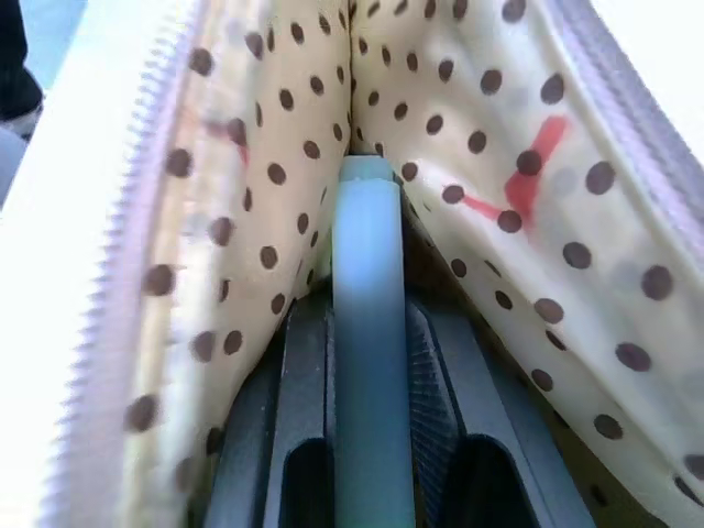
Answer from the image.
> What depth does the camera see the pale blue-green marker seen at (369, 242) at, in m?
Approximately 0.081 metres.
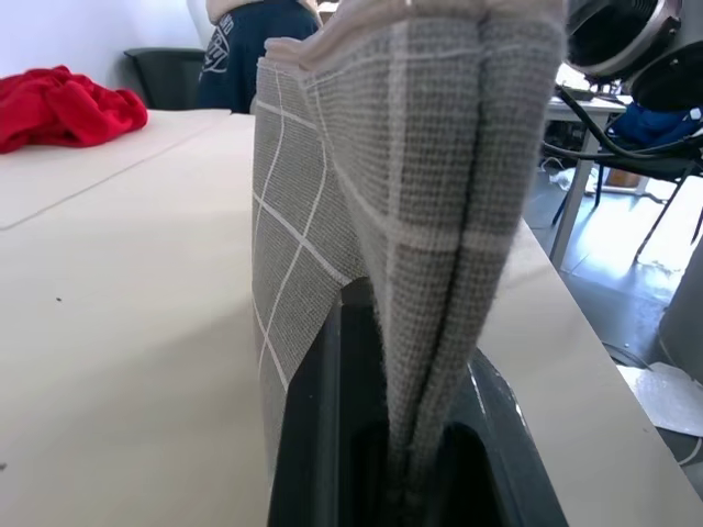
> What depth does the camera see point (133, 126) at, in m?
Approximately 0.564 metres.
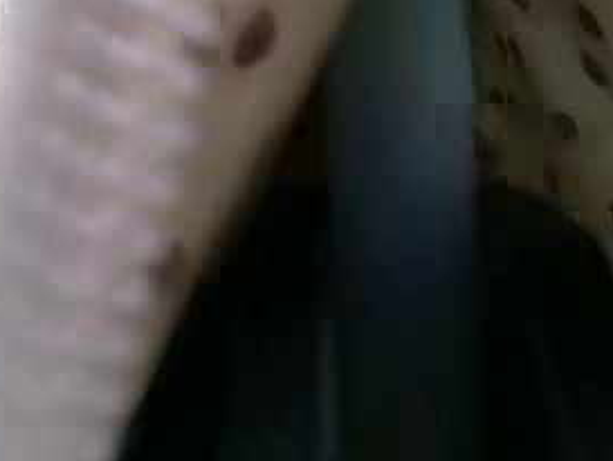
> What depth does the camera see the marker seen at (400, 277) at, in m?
Approximately 0.069 metres.
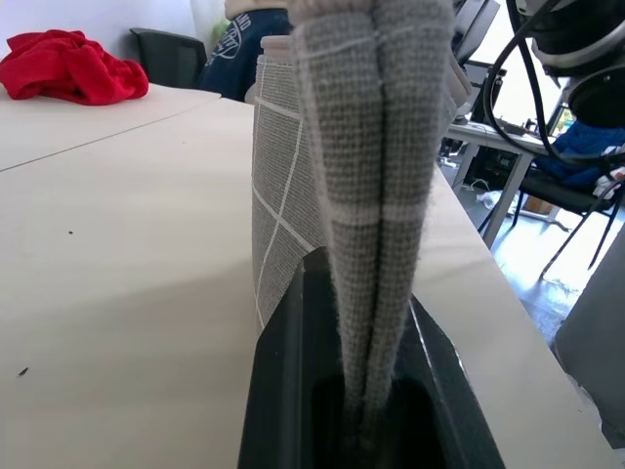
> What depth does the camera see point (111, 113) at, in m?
Approximately 0.470 metres.
